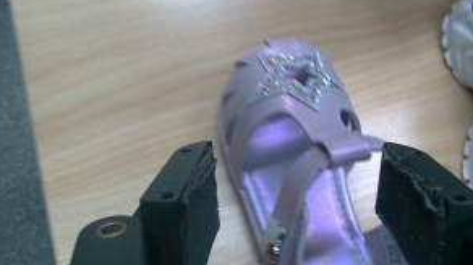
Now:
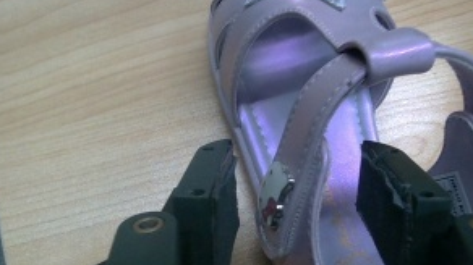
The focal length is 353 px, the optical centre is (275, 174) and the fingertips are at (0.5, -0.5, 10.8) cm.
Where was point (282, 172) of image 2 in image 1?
[278, 225]
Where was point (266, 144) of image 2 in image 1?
[264, 202]
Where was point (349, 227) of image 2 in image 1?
[328, 264]
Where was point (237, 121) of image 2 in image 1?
[241, 185]
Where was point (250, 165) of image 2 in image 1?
[251, 218]
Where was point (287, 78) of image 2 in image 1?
[281, 152]
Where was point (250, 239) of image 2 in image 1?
out of view
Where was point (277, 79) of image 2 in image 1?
[273, 153]
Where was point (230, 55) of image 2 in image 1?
[238, 137]
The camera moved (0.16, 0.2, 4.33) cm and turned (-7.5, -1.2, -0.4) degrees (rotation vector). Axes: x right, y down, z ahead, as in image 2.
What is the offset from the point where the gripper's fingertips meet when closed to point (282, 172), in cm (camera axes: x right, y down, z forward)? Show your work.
Same point in image 1: (278, 225)
Lens distortion: small
Without the rotation = (278, 225) rotated by (7.5, 1.2, 0.4) degrees = (285, 178)
Disparity in y = 178 - 172 = 6 px, too small to triangulate
Estimated depth ≈ 8.8 cm
Right of the camera = (x - centre x) × depth / focal length = (282 - 275) × 8.8 / 353 = 0.2 cm
Down from the camera = (y - centre y) × depth / focal length = (172 - 174) × 8.8 / 353 = 0.0 cm
Offset = (right, down, depth) - fingertips = (0.2, 0.0, 8.8) - (0.5, -0.5, 10.8) = (-0.3, 0.5, -2.0) cm
Between the fingers? yes
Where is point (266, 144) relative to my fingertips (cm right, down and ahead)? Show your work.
Same point in image 1: (264, 202)
Lens distortion: small, but the point shifts too little to triangulate reliably
Estimated depth ≈ 13.5 cm
Right of the camera = (x - centre x) × depth / focal length = (266 - 275) × 13.5 / 353 = -0.3 cm
Down from the camera = (y - centre y) × depth / focal length = (144 - 174) × 13.5 / 353 = -1.1 cm
Offset = (right, down, depth) - fingertips = (-0.3, -1.1, 13.5) - (0.5, -0.5, 10.8) = (-0.8, -0.6, 2.7) cm
Between the fingers? no
